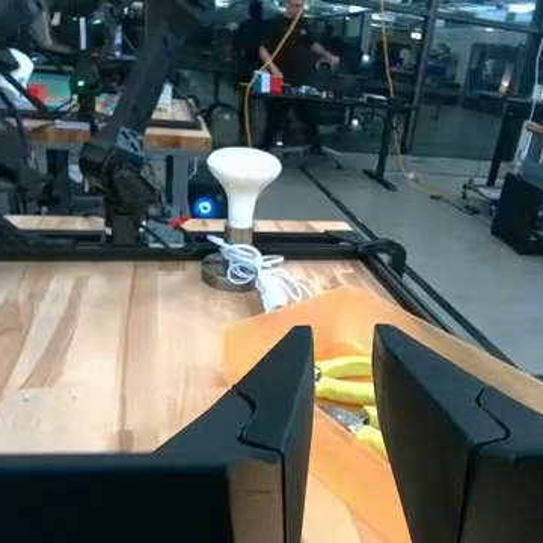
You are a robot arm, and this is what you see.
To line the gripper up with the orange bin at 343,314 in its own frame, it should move 3.1 centimeters right and 18.8 centimeters down.
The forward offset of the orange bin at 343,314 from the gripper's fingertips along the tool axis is 39.8 centimeters.
